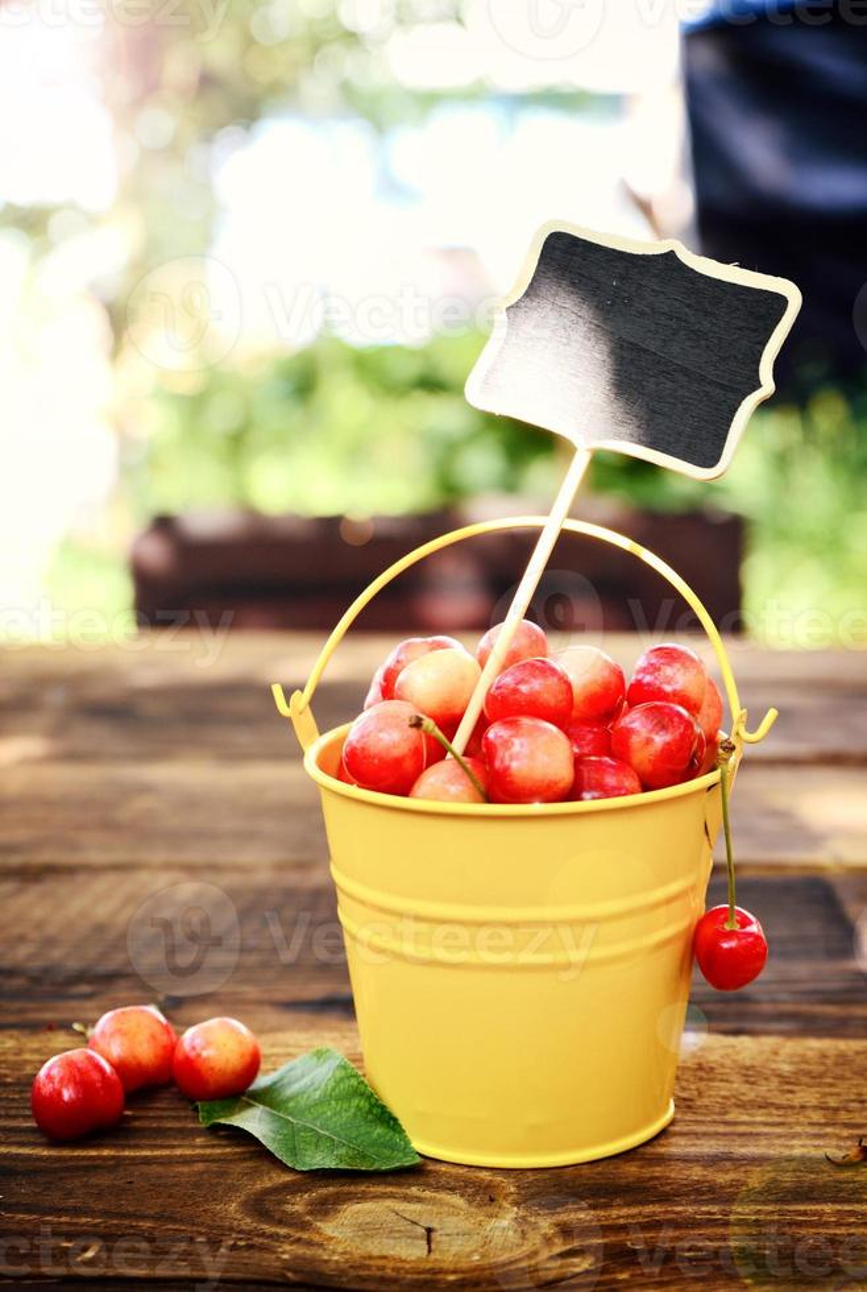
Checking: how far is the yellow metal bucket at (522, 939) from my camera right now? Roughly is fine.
48 cm
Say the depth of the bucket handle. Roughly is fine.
51 cm
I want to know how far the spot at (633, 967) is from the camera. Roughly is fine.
49 cm
